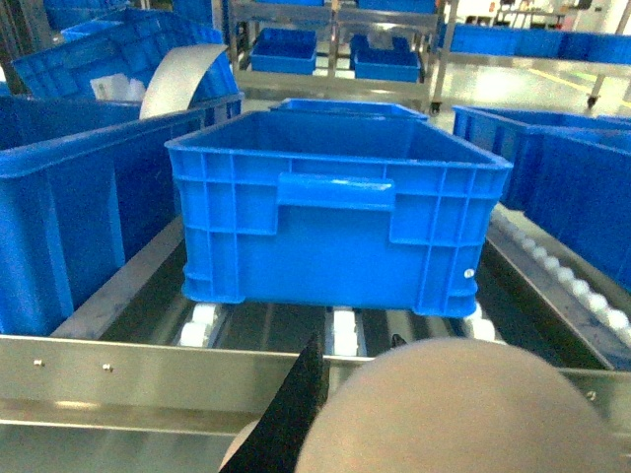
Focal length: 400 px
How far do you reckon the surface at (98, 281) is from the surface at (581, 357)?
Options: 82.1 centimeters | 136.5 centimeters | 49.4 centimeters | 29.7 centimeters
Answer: 49.4 centimeters
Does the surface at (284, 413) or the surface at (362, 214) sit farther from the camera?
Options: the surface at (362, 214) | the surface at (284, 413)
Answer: the surface at (362, 214)
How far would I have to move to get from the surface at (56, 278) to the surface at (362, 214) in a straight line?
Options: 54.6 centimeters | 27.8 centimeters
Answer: 27.8 centimeters
